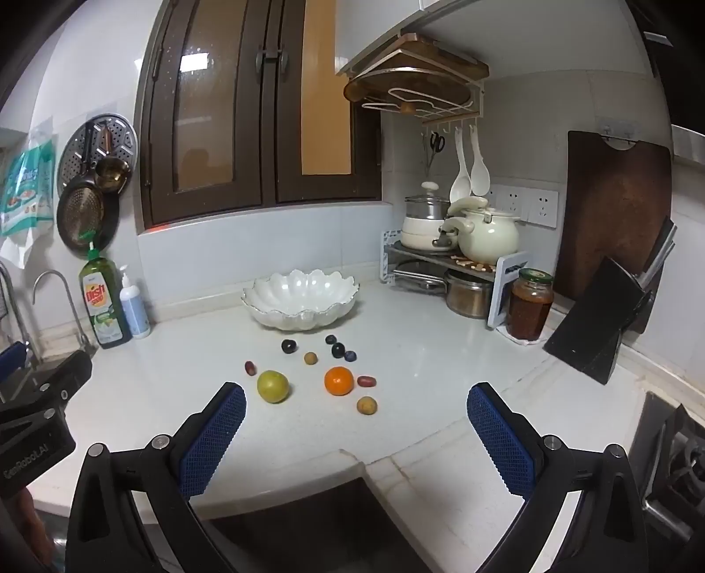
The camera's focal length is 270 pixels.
The distance between the lens and the white scalloped bowl is seventy-two centimetres.
The physical width of the orange fruit at [339, 378] comes out to four centimetres.
For the green fruit at [272, 385] versus the blueberry at [339, 351], closer to the camera is the green fruit.
